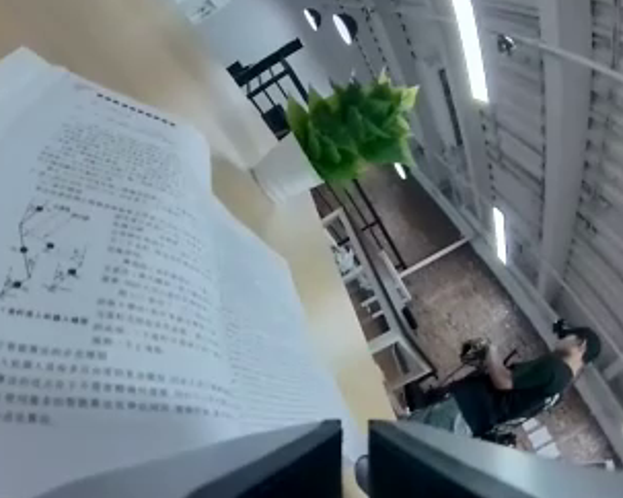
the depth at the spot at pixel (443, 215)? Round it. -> Around 14 ft
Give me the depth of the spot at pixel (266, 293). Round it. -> Around 1 ft
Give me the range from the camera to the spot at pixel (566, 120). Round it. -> Around 6 ft
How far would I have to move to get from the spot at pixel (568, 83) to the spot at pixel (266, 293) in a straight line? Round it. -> Around 9 ft
